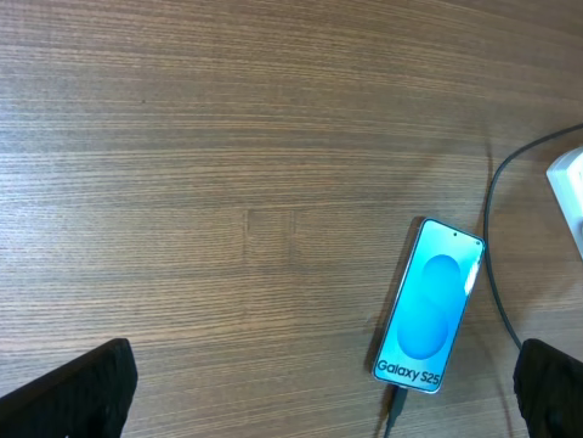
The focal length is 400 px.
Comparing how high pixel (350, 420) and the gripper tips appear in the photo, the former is lower.
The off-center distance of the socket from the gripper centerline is 9.5 in right.
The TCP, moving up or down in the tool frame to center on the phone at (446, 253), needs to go 4.3 in down.
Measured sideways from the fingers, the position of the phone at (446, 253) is 4.1 in right.
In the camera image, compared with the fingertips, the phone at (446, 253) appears higher.
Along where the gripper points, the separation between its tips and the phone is 9.1 in.
